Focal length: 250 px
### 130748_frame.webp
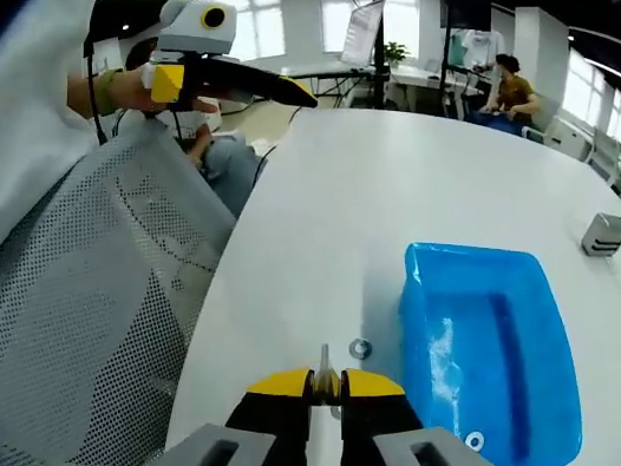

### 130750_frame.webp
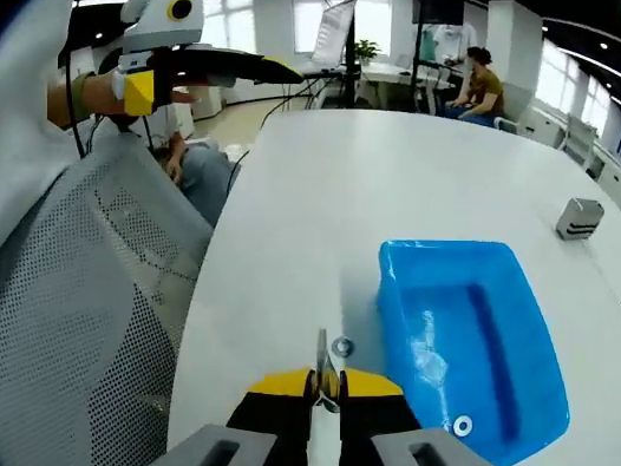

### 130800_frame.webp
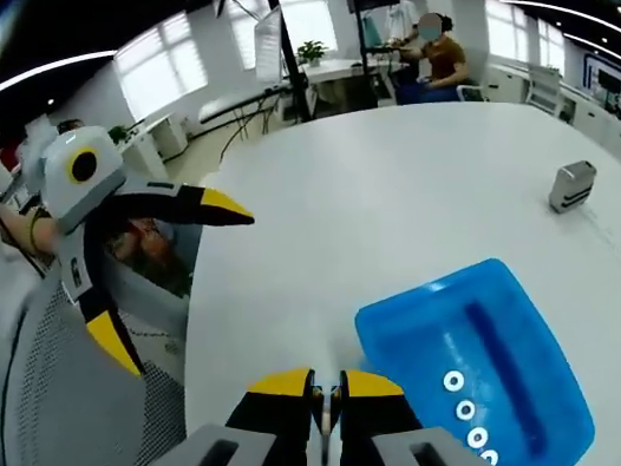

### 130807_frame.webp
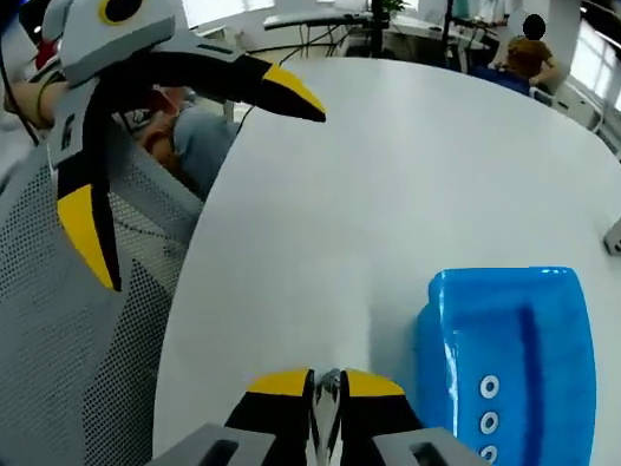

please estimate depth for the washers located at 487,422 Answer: Around 92 millimeters
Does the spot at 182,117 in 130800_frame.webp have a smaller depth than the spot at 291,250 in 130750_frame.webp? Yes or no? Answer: No
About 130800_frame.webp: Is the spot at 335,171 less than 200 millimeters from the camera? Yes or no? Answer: No
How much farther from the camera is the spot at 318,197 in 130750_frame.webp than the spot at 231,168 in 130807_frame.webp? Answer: 63 millimeters
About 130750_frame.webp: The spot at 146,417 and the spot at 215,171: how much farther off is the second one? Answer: Around 599 millimeters
